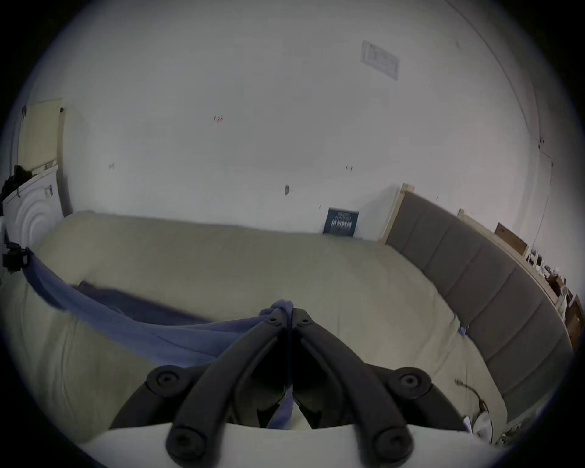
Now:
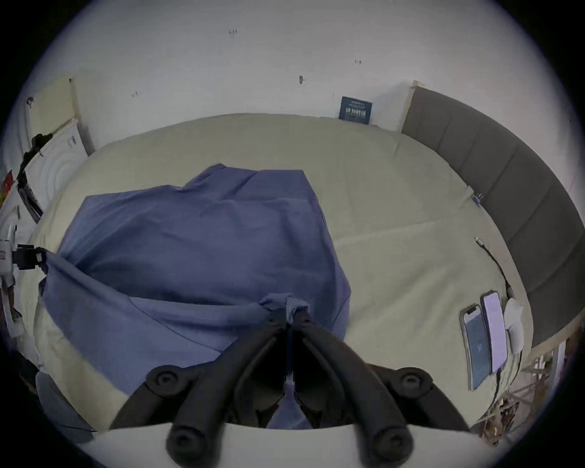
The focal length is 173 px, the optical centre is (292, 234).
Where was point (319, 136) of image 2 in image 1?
[307, 290]
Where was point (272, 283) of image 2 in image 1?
out of view
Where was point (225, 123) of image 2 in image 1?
[202, 248]
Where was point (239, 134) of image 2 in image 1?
[218, 284]
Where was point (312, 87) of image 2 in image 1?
[298, 199]
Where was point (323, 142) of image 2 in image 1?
[312, 305]
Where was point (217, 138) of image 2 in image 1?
[193, 286]
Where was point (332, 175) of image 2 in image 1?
hidden
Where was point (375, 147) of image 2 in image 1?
[366, 297]
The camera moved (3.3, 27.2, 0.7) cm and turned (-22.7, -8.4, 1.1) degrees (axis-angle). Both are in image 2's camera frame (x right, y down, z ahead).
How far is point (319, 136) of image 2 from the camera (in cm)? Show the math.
Match in image 1: (307, 290)
Lens distortion: too large to triangulate
Depth ≈ 48.7 cm
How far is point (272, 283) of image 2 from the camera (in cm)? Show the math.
Match in image 1: out of view, so can't triangulate
Depth ≈ 18.4 cm
